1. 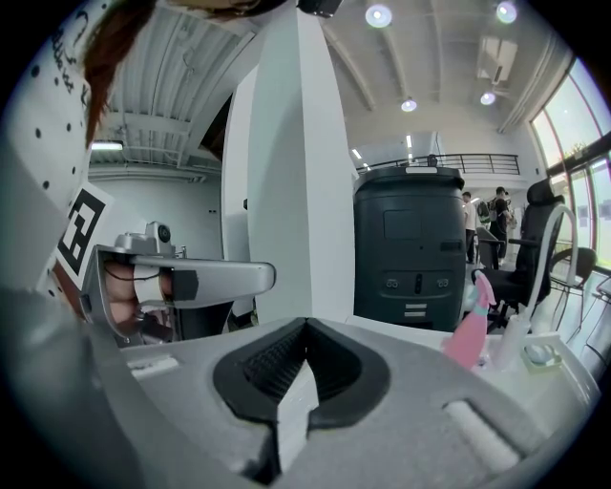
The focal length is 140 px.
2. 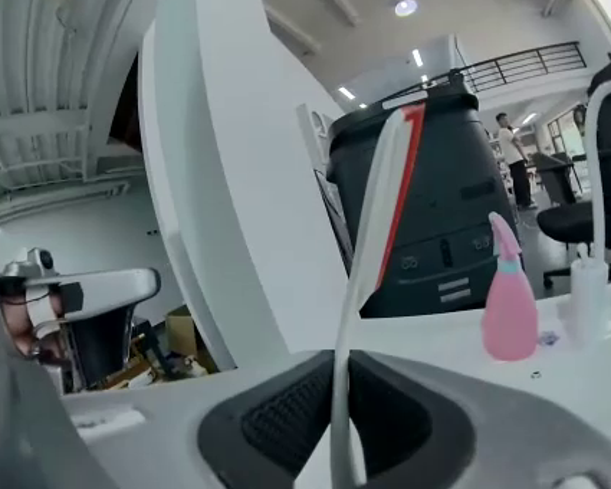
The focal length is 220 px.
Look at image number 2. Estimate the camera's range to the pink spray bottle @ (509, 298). The depth is 20.5 cm.
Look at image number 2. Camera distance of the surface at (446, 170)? It's roughly 51.7 cm from the lens.
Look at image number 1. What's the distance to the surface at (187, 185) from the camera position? The camera is 260.8 cm from the surface at (187, 185).
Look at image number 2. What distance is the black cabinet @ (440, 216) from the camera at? The depth is 54.7 cm.
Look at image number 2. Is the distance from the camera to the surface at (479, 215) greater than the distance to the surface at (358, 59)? No
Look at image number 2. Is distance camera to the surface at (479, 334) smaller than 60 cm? Yes
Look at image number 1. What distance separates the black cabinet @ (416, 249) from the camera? 50.6 cm.
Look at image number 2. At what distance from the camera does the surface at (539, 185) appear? Roughly 285.5 cm from the viewpoint.
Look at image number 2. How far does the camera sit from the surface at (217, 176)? Close to 31.6 cm.
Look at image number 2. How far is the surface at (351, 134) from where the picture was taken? 58.5 cm, roughly.
